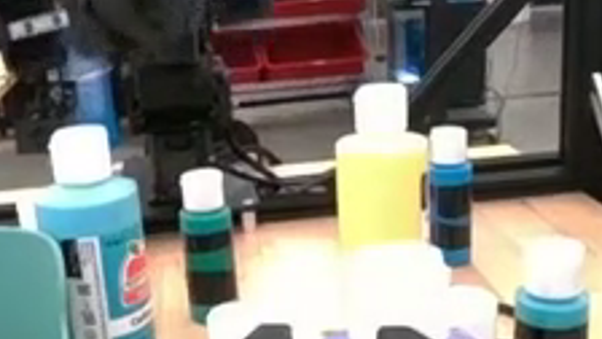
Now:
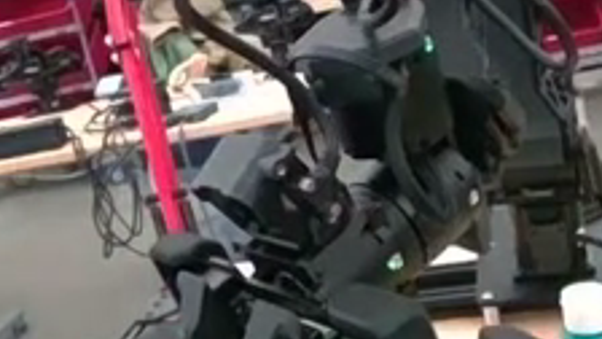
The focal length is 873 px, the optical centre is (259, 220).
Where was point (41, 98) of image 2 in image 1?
out of view
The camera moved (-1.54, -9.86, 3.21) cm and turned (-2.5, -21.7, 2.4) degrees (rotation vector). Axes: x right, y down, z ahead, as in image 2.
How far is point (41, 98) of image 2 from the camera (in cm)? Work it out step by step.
In image 1: out of view, so can't triangulate
Estimated depth ~ 278.3 cm
